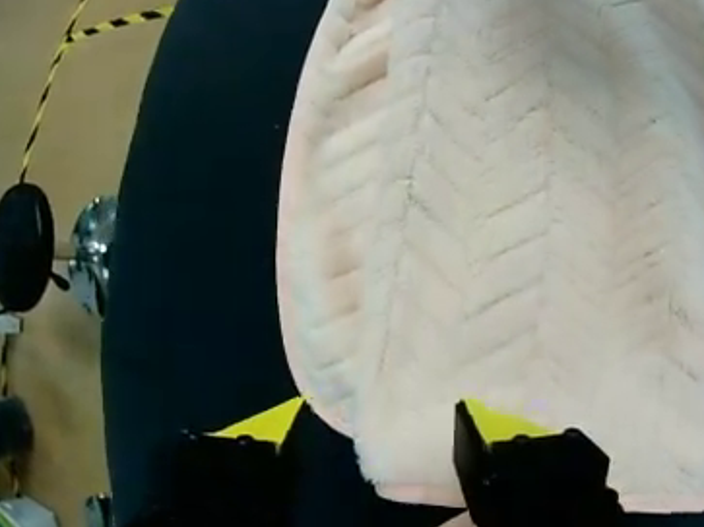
The front-to-back separation from the point at 642,465 back to the point at 59,341 is 0.927 meters.
Relative to the camera, the point at 92,82 sits at a depth of 1.085 meters.
A straight line from the point at 412,154 to the point at 317,107 would be 0.045 meters long.
In this photo, of the point at 61,283 and the point at 317,107, the one closer to the camera is the point at 317,107.
The camera sees the point at 412,154 at a depth of 0.151 meters.
